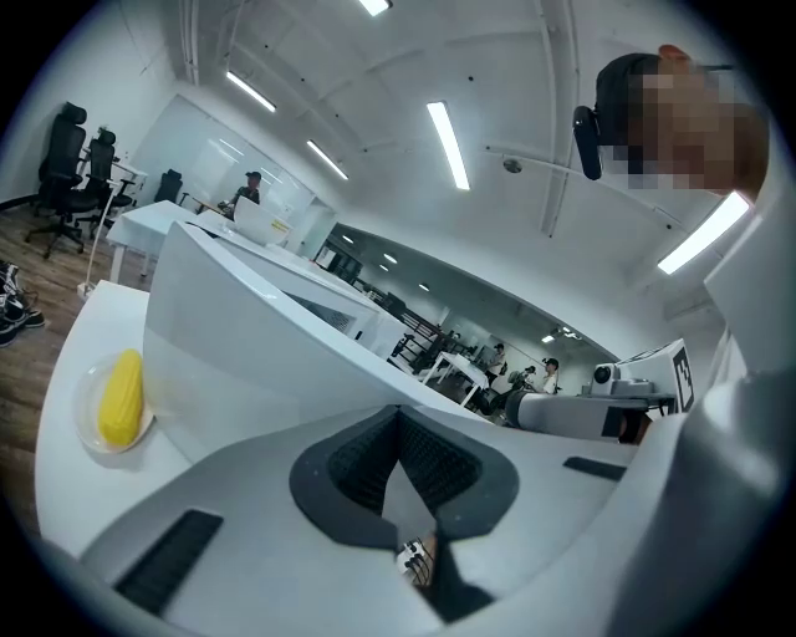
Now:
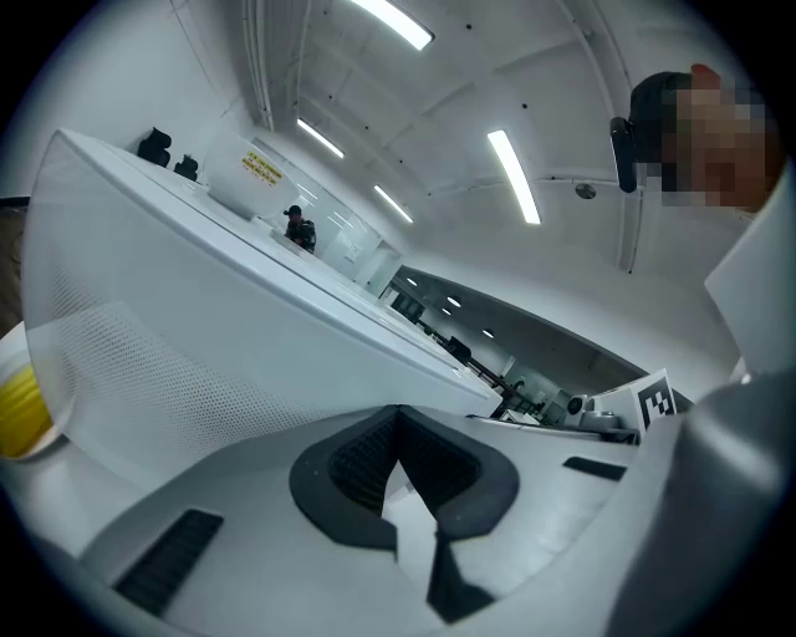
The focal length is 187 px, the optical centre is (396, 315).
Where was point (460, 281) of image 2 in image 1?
[397, 240]
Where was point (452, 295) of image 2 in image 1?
[388, 252]
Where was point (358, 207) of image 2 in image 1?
[289, 162]
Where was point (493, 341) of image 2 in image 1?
[428, 294]
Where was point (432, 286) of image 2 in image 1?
[368, 244]
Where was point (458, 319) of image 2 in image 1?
[395, 274]
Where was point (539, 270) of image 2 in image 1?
[468, 230]
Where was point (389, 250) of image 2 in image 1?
[323, 207]
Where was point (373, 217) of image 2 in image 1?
[306, 173]
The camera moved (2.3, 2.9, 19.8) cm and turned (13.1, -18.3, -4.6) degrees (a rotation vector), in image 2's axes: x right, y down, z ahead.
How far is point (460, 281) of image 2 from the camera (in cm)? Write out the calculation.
Match in image 1: (397, 240)
Lens distortion: small
With the camera's turn undone = (397, 240) rotated by (-13.1, 18.3, 4.6) degrees = (462, 286)
Disparity in y = 286 - 281 = 5 px, too small to triangulate
Depth ≈ 387.6 cm
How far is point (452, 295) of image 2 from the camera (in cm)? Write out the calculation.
Match in image 1: (388, 252)
Lens distortion: small
With the camera's turn undone = (388, 252) rotated by (-13.1, 18.3, 4.6) degrees = (452, 298)
Disparity in y = 298 - 295 = 3 px, too small to triangulate
Depth ≈ 507.1 cm
